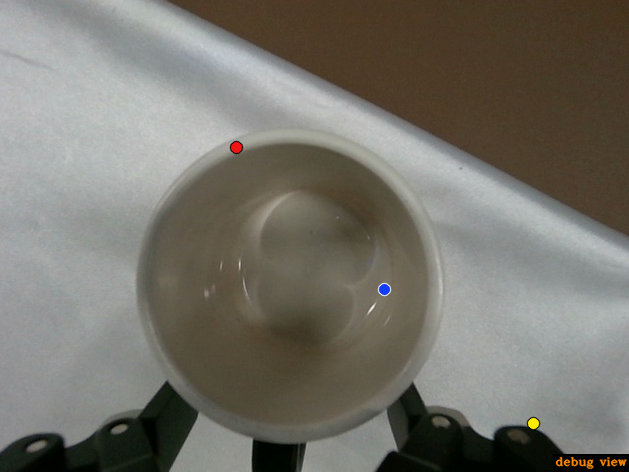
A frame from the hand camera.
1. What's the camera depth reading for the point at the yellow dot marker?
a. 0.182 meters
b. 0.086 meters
a. 0.182 meters
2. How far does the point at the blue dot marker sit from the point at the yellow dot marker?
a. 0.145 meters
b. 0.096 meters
b. 0.096 meters
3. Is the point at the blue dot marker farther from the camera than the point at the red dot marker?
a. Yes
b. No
a. Yes
